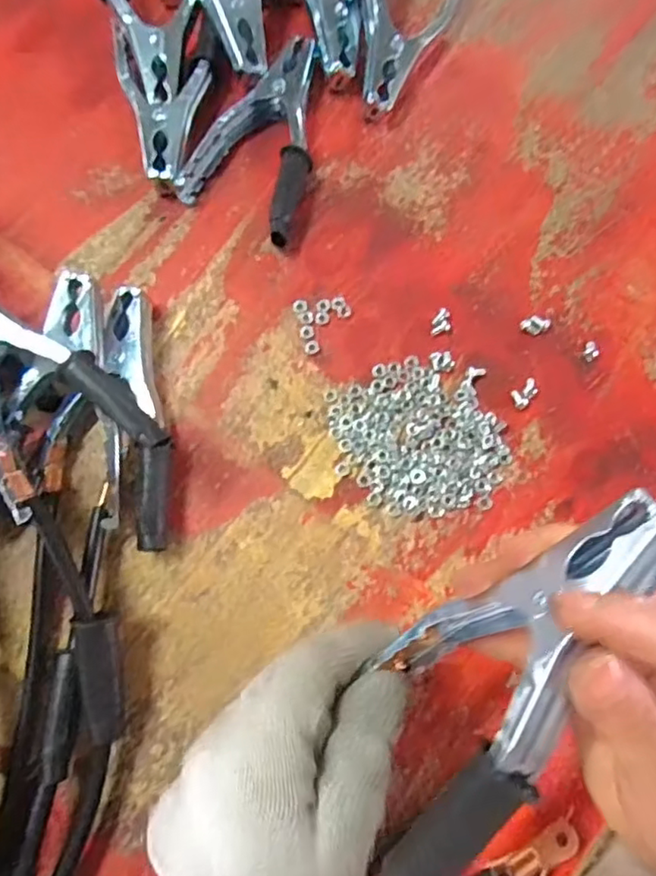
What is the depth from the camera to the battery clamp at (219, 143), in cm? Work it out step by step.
Edge pixels: (308, 37), (279, 249)
Real size parallel to the image plane: about 14.0 cm
Apparent size = sqrt((308 - 279)^2 + (249 - 37)^2) = 214 px
Focal length: about 600 px
Depth = focal length * real size / apparent size = 600 * 14.0 / 214 = 39.3 cm
